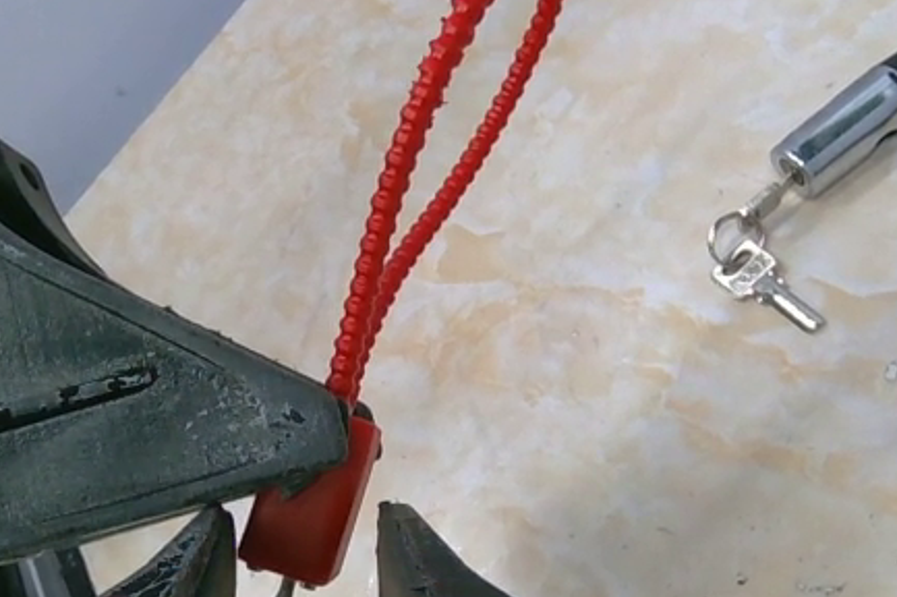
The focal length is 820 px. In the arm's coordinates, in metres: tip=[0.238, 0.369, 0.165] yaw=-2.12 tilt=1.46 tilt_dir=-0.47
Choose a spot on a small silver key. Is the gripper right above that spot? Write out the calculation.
Small silver key: at (748, 276)
Spot straight below the gripper: (310, 517)
Offset right in the image ≈ 0.082 m
Offset up in the image ≈ 0.121 m
Image right, in the arm's axes = (cos(yaw), sin(yaw)) = (cos(-2.12), sin(-2.12)) = (-0.522, -0.853)
Image up, in the arm's axes = (-sin(yaw), cos(yaw)) = (0.853, -0.522)
Move = offset right × image right + offset up × image up = 0.082 × (-0.522, -0.853) + 0.121 × (0.853, -0.522) = (0.060, -0.133) m
Target = tip + move = (0.238, 0.369) + (0.060, -0.133) = (0.298, 0.236) m
Length of the move = √(0.060² + (-0.133)²) = 0.146 m
Lined up (within 0.02 m)? 0.146 ≥ 0.02, so no
